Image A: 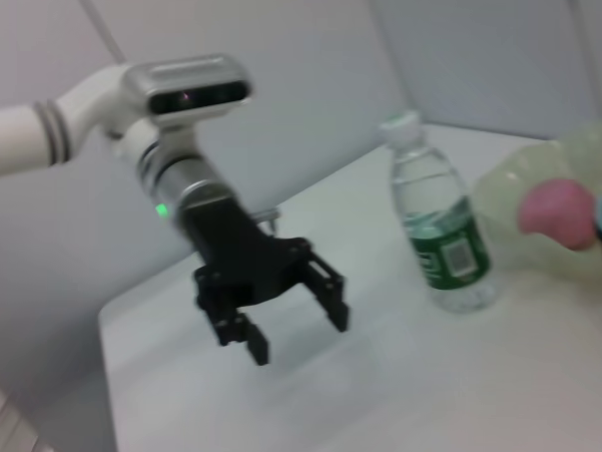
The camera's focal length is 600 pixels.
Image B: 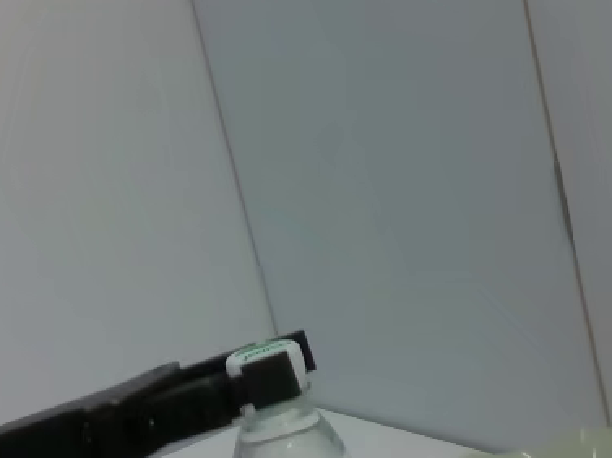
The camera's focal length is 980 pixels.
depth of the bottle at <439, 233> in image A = 48.8 centimetres.
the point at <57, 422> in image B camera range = 38.6 centimetres.
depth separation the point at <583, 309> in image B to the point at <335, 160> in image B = 18.2 centimetres.
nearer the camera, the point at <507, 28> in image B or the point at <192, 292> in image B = The point at <507, 28> in image B.
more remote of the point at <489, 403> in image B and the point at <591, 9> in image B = The point at <489, 403> in image B.
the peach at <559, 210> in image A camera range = 51.2 centimetres.
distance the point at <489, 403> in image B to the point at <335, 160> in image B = 22.4 centimetres.
